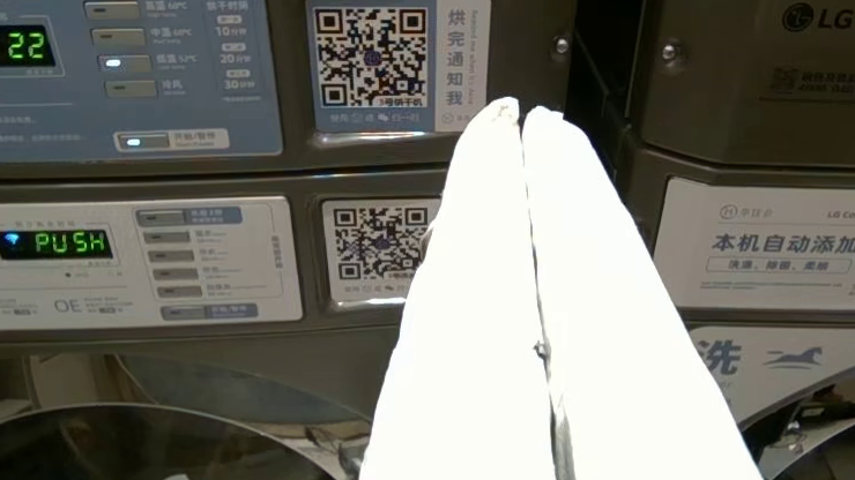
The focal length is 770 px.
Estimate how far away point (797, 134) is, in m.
0.465
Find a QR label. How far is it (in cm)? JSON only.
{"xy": [376, 229], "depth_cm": 49.7}
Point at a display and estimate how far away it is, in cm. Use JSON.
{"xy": [6, 44], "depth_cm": 40.4}
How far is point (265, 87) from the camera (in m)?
0.427
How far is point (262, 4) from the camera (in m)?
0.399
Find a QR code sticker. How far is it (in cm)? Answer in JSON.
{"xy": [371, 36], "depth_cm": 42.2}
